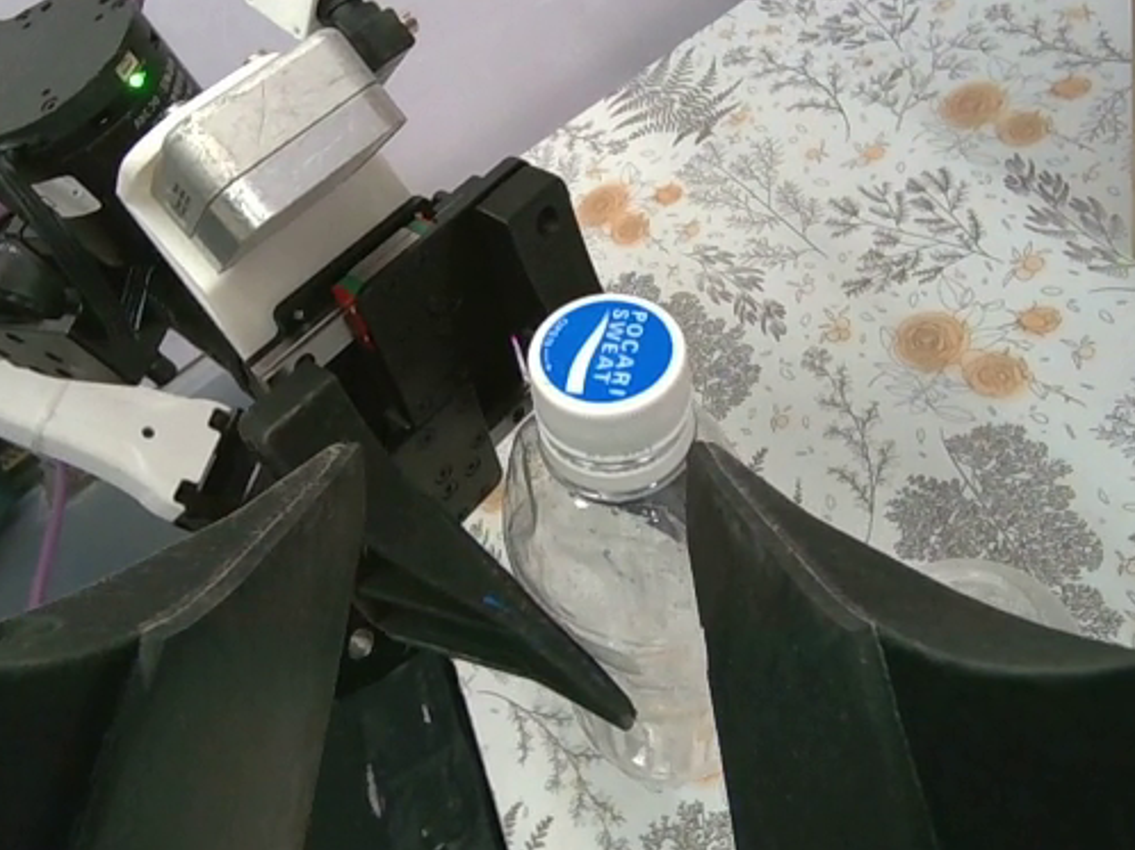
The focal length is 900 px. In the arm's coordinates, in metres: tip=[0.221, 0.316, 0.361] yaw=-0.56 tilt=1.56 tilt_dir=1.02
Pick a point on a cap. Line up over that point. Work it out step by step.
Cap: at (609, 372)
Where the gripper would land: (638, 579)
Offset right in the picture ≈ 0.014 m, ignoring height (the point only appears left of the landing spot because of the viewpoint)
Offset up in the picture ≈ 0.019 m
Picture right, in the arm's axes = (cos(yaw), sin(yaw)) = (cos(-0.56), sin(-0.56)) = (0.847, -0.531)
Picture up, in the arm's axes = (-sin(yaw), cos(yaw)) = (0.531, 0.847)
Move = offset right · picture right + offset up · picture up = 0.014 · (0.847, -0.531) + 0.019 · (0.531, 0.847) = (0.022, 0.009) m
Goal = tip + move = (0.221, 0.316) + (0.022, 0.009) = (0.243, 0.325) m
Distance to move = √(0.022² + 0.009²) = 0.024 m
Lined up before moving (within 0.02 m)? 0.024 ≥ 0.02, so no
